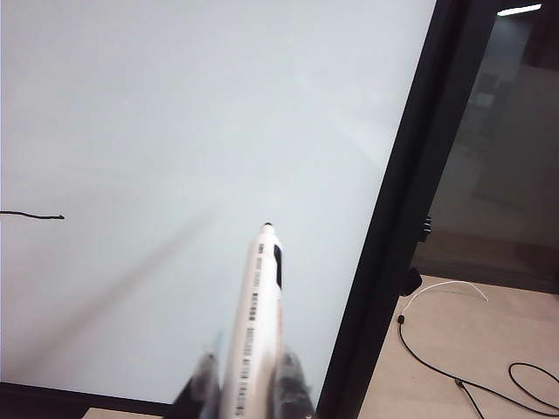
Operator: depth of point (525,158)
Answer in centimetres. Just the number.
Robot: 196.1
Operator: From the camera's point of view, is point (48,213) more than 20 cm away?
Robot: yes
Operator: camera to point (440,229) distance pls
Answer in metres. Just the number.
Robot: 2.105
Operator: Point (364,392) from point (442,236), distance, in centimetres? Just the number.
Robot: 192.3
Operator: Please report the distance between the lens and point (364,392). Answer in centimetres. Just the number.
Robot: 36.3
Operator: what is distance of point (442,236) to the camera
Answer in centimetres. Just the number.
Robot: 212.5
